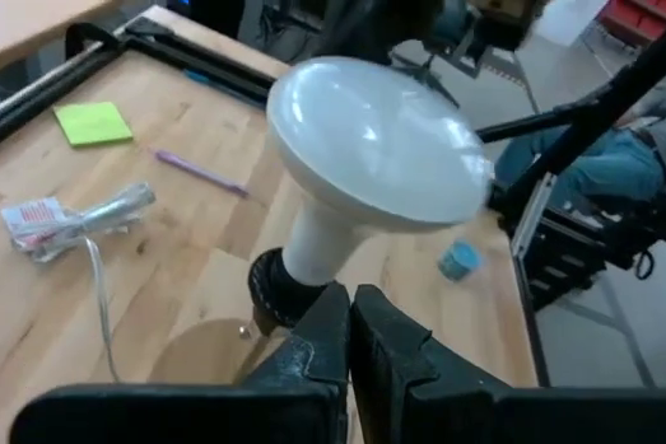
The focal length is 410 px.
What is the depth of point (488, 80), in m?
3.563
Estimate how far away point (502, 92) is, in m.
3.498
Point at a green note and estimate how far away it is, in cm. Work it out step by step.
Position in the image: (91, 121)
Edge pixels: (61, 127), (122, 118)
Apparent span = √((122 − 61)² + (127 − 118)²) = 62 px
Real span ≈ 7.5 cm
Depth = focal length × real span / apparent span = 410 × 7.5 / 62 = 49.6 cm
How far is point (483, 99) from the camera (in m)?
3.252
